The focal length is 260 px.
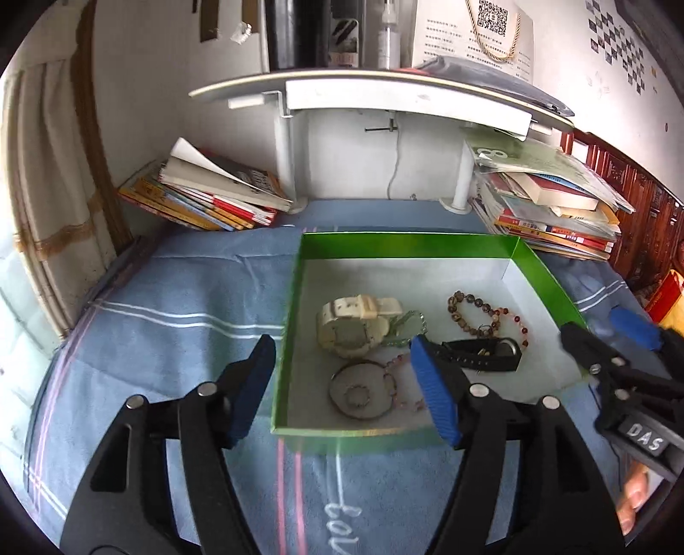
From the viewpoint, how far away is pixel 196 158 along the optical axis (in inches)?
11.96

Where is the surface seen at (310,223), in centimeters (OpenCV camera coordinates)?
(-5.3, -8.3, 44.2)

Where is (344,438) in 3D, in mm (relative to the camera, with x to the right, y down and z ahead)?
(1, 92, 124)

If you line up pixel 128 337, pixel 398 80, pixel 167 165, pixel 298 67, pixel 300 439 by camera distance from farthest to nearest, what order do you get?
pixel 167 165, pixel 128 337, pixel 298 67, pixel 398 80, pixel 300 439

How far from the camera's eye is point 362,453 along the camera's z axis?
164mm

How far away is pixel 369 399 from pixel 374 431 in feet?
0.275

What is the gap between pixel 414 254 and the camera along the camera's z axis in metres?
0.289

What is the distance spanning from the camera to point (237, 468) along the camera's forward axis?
150mm

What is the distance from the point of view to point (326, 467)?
159 millimetres

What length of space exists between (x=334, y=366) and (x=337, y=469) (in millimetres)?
93

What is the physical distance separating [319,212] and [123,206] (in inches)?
14.70

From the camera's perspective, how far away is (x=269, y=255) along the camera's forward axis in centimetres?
36.0

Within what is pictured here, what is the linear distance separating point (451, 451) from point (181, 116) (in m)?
0.667

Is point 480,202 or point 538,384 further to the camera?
point 480,202

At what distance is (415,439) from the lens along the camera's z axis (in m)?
0.139

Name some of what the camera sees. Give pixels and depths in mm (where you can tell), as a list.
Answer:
- small beaded ring (358,395)
- thin pinkish bead string (399,361)
- larger metal bangle (340,376)
- shiny green box (543,273): 231 mm
- cream watch (351,325): 215 mm
- blue cloth-covered table (171,308): 279 mm

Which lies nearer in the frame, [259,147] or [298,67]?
[298,67]

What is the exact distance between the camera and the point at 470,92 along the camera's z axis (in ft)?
0.586
